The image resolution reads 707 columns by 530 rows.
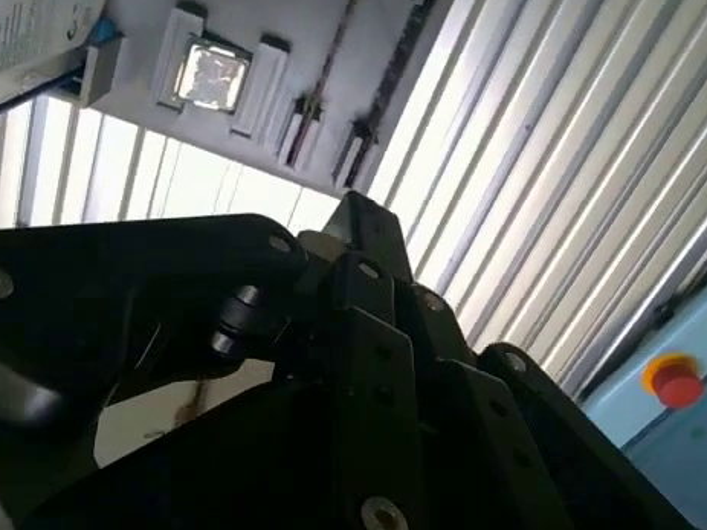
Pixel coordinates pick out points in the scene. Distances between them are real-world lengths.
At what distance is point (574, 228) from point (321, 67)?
19.5 centimetres

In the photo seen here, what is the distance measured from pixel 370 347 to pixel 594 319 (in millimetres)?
382

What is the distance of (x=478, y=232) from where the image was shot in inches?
15.60

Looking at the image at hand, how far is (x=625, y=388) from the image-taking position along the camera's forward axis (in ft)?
1.406

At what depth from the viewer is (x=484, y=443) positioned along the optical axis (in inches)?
3.28

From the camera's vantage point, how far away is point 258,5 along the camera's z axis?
1.036 feet

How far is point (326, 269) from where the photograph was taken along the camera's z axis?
4.73 inches

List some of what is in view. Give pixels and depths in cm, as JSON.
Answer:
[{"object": "red button", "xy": [680, 379], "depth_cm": 40.5}]

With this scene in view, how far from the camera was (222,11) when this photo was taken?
1.039ft

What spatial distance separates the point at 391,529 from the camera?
6.4 centimetres

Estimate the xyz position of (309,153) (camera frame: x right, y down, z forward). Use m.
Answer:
(-0.026, -0.066, 0.356)

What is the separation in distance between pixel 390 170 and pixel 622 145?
142 millimetres

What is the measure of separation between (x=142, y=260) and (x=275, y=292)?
26mm

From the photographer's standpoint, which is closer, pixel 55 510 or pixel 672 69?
pixel 55 510

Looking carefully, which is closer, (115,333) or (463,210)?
(115,333)

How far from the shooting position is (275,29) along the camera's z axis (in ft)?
1.057

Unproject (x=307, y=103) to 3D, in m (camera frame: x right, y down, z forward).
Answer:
(-0.026, -0.091, 0.336)

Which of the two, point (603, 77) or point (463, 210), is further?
point (463, 210)
